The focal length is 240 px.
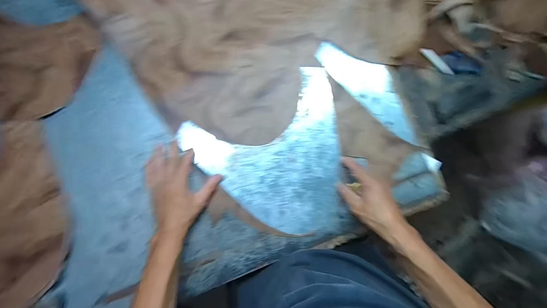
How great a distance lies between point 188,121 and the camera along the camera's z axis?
0.443 meters

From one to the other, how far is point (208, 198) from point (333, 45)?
39.6 centimetres

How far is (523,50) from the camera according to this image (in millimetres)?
564

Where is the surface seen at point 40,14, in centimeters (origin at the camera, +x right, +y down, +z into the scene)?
(-40.2, -24.0, 40.5)

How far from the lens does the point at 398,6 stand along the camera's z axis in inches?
20.03

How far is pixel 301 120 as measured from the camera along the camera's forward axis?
0.461 m

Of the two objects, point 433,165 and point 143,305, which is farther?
point 433,165

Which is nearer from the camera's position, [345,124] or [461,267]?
[345,124]

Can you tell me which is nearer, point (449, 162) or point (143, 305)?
point (143, 305)

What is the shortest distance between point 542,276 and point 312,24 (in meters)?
1.640

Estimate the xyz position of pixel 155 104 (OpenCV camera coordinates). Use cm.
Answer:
(-21.9, -9.2, 43.8)

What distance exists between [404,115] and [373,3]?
9.51 inches

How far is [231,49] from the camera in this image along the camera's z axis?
0.446 meters

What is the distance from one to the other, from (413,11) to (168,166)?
0.609 metres

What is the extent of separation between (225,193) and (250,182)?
0.165 ft

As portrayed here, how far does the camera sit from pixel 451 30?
517 mm

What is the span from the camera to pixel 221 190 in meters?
0.433

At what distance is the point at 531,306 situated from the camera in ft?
3.776

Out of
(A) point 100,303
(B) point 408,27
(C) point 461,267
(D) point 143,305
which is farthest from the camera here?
(C) point 461,267

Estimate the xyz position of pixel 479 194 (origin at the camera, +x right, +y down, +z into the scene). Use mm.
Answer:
(1169, 230, 1335)

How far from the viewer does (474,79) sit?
52.0 cm

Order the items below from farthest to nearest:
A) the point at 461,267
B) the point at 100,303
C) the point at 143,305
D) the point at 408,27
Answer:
the point at 461,267 > the point at 408,27 > the point at 100,303 > the point at 143,305

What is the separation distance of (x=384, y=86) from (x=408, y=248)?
1.032 feet
